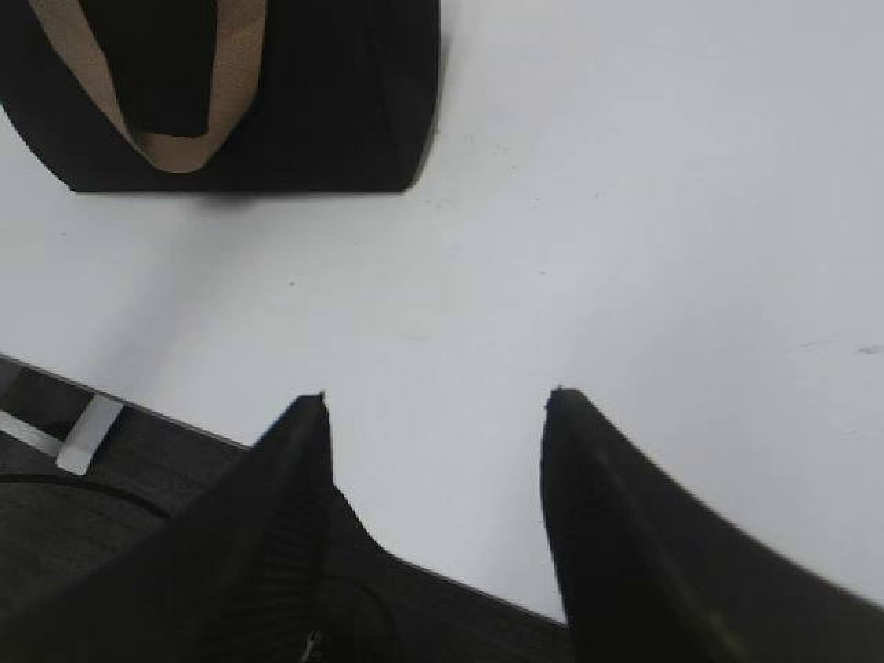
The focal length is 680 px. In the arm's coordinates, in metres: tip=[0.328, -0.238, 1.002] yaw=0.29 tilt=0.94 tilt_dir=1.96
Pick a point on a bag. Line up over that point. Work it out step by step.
Bag: pixel (330, 95)
Where the gripper would land: (496, 591)
Error right in the image ≈ -0.073 m
Error up in the image ≈ 0.245 m
Image right, in the arm's axes = (cos(yaw), sin(yaw)) = (cos(0.29), sin(0.29)) = (0.958, 0.286)
Image up, in the arm's axes = (-sin(yaw), cos(yaw)) = (-0.286, 0.958)
Move = error right × image right + error up × image up = -0.073 × (0.958, 0.286) + 0.245 × (-0.286, 0.958) = (-0.140, 0.214) m
Target = tip + move = (0.328, -0.238) + (-0.140, 0.214) = (0.188, -0.024) m
Distance to move = √((-0.140)² + 0.214²) = 0.256 m
Already lined up (within 0.02 m)? 0.256 ≥ 0.02, so no
